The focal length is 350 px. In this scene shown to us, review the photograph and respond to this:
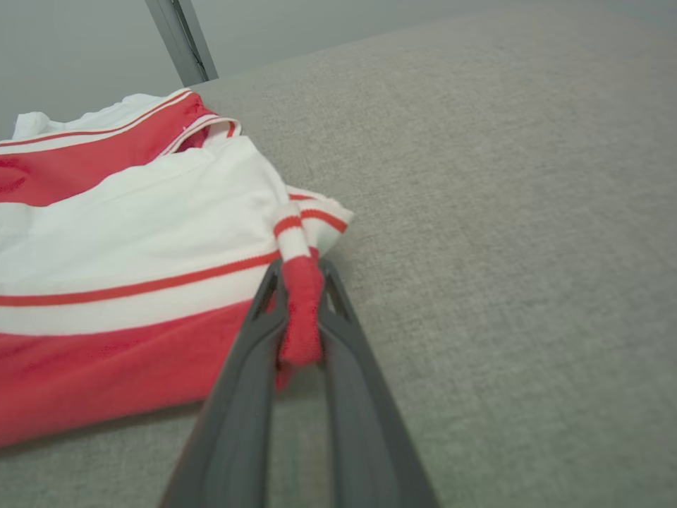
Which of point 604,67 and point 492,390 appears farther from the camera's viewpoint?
point 604,67

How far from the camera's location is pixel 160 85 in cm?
56.2

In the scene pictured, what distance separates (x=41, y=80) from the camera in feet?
1.684

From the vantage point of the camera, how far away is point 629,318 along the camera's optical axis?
0.113 meters

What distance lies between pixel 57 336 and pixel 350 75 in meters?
0.239

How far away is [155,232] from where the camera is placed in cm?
13.9

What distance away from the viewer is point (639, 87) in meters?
0.197

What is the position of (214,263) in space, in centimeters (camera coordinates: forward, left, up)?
(12.7, 4.7, -0.3)

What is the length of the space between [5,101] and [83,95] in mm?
133

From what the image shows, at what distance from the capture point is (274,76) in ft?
0.916

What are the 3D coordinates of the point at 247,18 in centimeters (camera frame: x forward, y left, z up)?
(52.4, 14.4, 37.2)

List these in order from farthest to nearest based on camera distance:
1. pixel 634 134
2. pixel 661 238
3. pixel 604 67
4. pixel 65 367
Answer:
pixel 604 67 → pixel 634 134 → pixel 661 238 → pixel 65 367

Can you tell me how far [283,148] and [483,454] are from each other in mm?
164

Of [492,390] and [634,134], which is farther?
[634,134]

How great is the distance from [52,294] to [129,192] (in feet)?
0.197

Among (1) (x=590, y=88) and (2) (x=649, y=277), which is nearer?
(2) (x=649, y=277)

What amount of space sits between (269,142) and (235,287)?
0.111 metres

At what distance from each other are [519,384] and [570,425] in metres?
0.015

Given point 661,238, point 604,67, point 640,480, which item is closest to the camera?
point 640,480

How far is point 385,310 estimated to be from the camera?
0.396 ft

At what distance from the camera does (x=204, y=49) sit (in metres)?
0.541

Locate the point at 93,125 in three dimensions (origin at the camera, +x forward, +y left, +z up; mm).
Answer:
(238, 182, 96)

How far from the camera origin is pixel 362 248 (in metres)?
0.139
